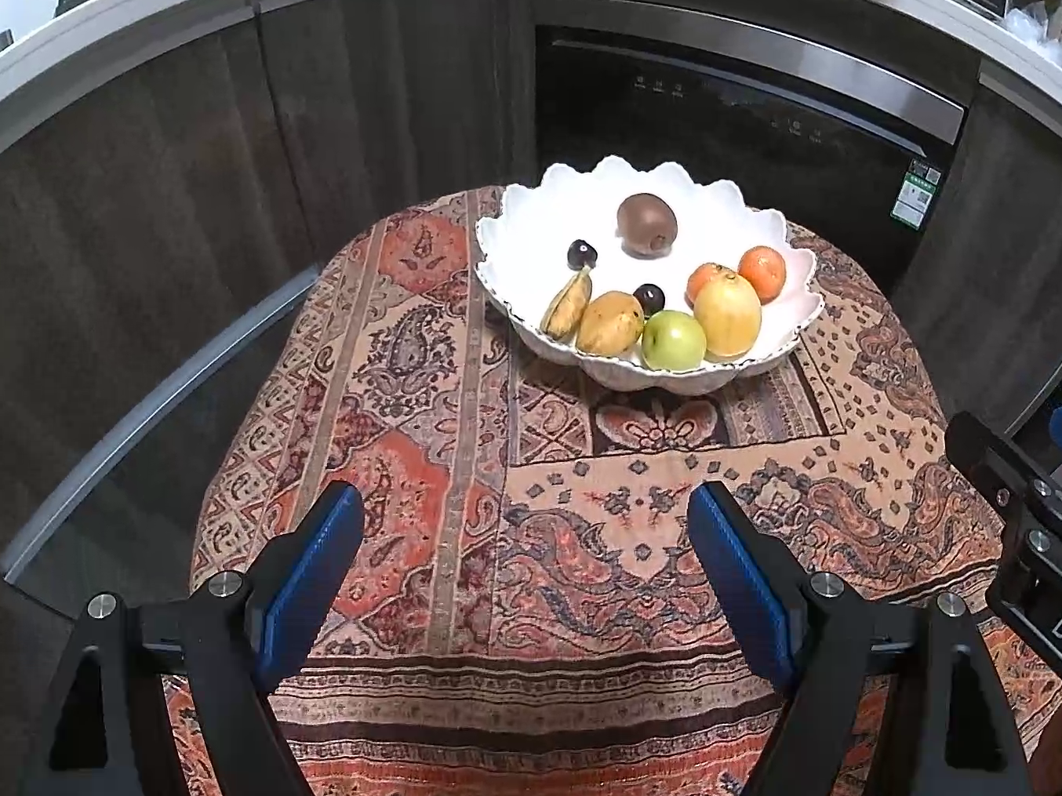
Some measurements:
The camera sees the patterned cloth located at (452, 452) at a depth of 315 mm.
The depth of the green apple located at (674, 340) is 323 mm.
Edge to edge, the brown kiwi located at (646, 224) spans 58 mm.
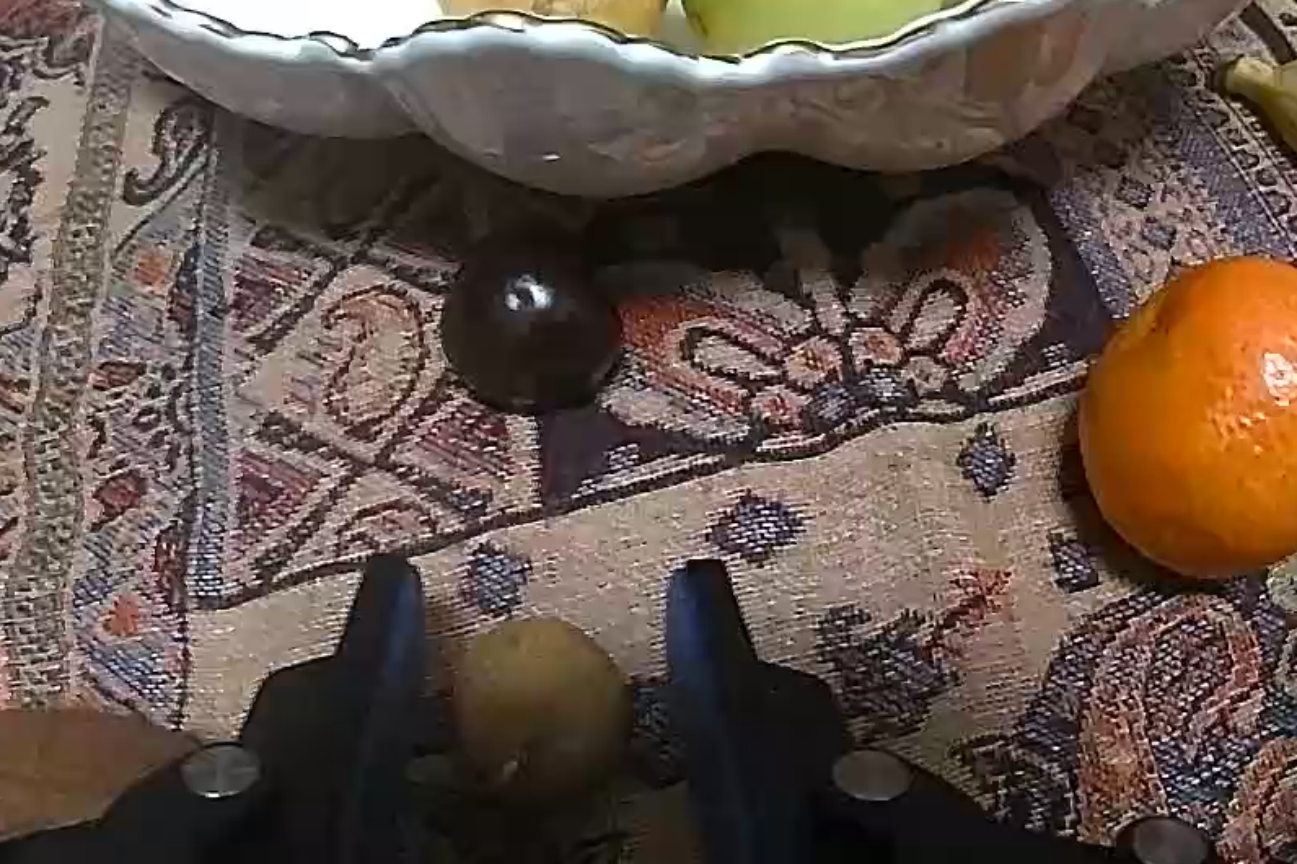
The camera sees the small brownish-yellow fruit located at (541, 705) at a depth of 114 mm.
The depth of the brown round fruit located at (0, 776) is 90 mm.
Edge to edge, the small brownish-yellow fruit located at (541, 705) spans 22 mm.
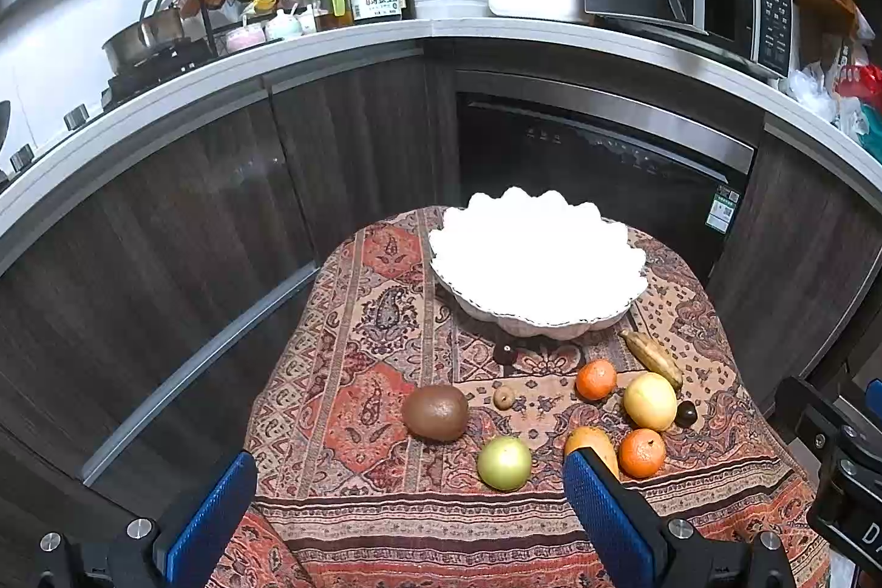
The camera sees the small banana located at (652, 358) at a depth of 362 mm.
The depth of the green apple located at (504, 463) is 295 mm.
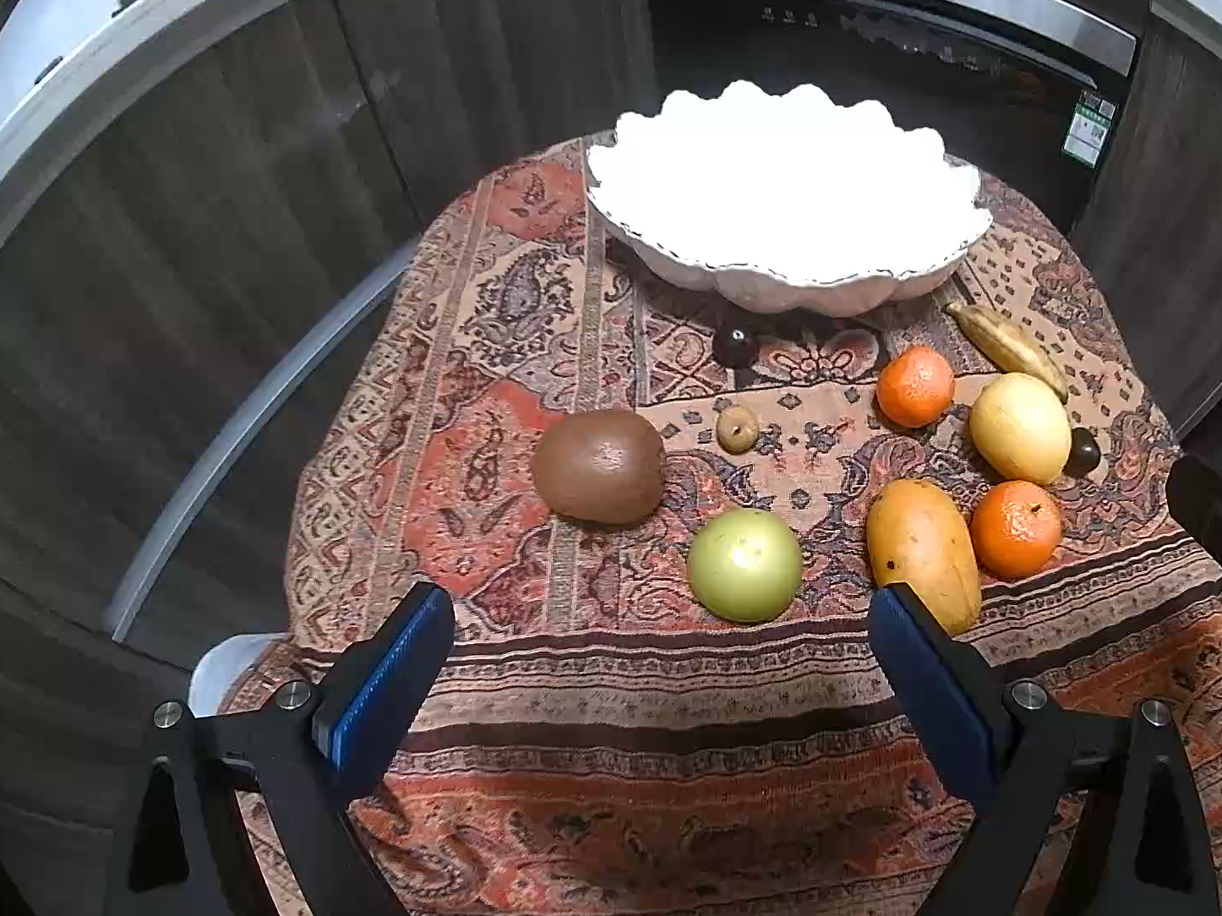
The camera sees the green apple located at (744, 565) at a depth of 196 mm.
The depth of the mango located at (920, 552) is 196 mm.
